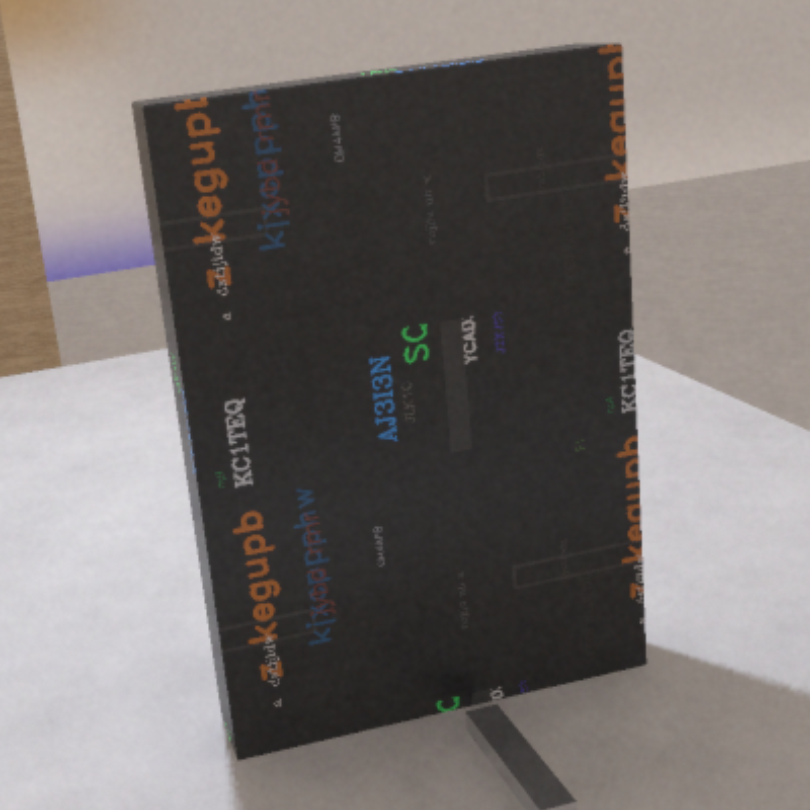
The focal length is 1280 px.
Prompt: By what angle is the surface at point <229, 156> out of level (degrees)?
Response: 90°

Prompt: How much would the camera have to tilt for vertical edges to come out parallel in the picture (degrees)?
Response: 18°

